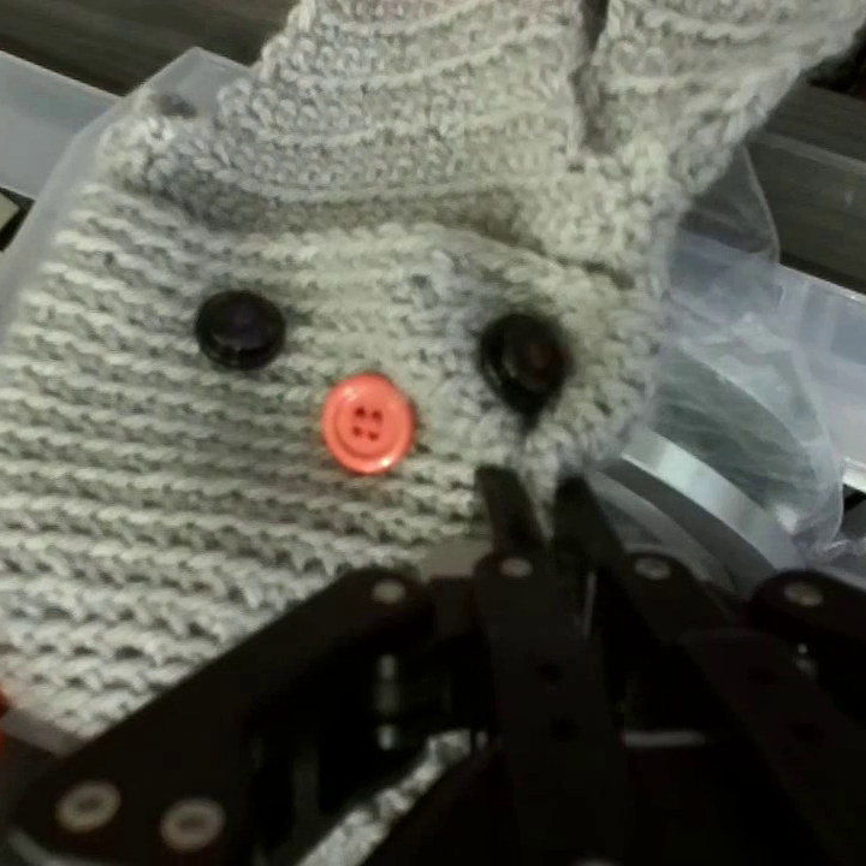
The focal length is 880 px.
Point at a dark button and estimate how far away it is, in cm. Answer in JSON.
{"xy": [243, 326], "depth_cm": 16.8}
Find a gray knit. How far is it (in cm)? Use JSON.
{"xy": [440, 176], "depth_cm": 17.4}
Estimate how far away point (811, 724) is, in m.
0.089
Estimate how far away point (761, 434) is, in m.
0.186
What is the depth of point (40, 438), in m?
0.166
